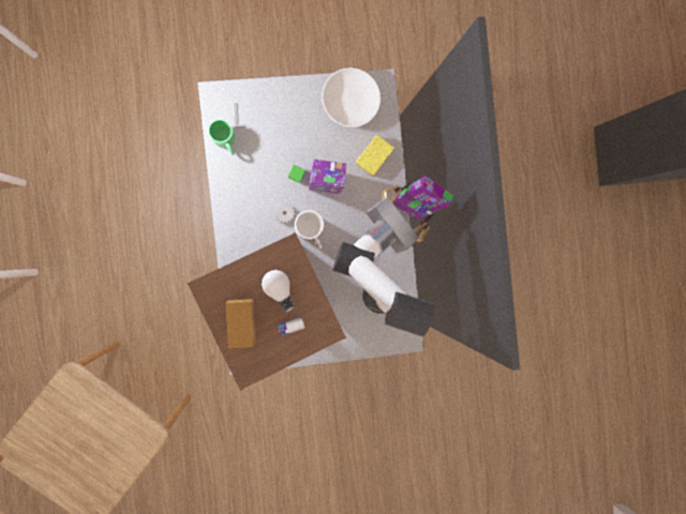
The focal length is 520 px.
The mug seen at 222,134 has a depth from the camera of 1.6 meters.
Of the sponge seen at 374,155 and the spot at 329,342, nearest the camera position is the spot at 329,342.
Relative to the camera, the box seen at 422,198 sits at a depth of 1.4 meters.
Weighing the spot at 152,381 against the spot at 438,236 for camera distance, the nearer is the spot at 438,236.
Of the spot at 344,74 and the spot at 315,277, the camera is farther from the spot at 344,74.
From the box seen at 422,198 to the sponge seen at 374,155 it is 0.2 meters.
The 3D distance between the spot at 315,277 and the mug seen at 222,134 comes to 0.7 meters.
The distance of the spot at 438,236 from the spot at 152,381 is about 1.4 meters.
